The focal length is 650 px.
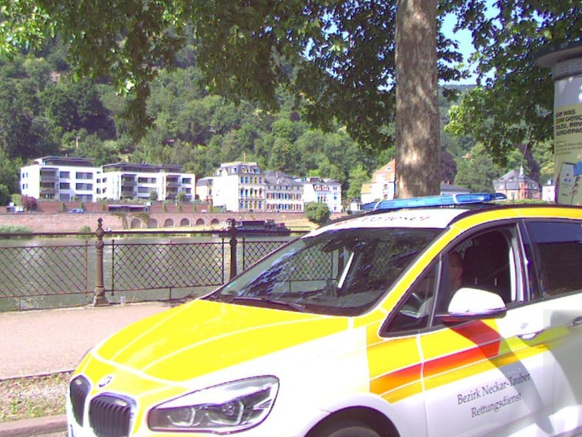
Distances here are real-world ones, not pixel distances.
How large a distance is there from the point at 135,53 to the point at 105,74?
1.36m

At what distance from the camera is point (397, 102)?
365 inches

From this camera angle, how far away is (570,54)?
11738 millimetres

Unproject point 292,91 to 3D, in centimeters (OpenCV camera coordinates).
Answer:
(0, -336, 1802)

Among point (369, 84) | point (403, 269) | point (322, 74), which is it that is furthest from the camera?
point (322, 74)

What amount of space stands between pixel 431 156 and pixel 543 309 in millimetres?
5573

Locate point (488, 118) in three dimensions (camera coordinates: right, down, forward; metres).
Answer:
(6.22, -3.10, 22.02)

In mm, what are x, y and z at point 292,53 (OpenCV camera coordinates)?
(9, -1979, 8198)

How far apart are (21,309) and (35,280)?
488 millimetres

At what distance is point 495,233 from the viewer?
4.04 metres

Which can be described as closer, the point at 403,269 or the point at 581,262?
the point at 581,262

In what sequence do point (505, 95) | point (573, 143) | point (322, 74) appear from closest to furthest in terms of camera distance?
1. point (573, 143)
2. point (322, 74)
3. point (505, 95)

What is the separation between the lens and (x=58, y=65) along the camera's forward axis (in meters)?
8.97

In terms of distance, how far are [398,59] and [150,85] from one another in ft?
12.1

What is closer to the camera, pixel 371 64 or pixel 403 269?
pixel 403 269

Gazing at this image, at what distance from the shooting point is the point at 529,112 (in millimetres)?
20559

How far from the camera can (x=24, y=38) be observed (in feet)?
24.5

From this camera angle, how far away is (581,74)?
11691 millimetres

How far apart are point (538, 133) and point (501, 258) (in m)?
17.1

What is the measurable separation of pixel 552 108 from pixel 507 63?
7291mm

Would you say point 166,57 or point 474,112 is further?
point 474,112

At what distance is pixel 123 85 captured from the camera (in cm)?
941

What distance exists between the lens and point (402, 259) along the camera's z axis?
217 inches
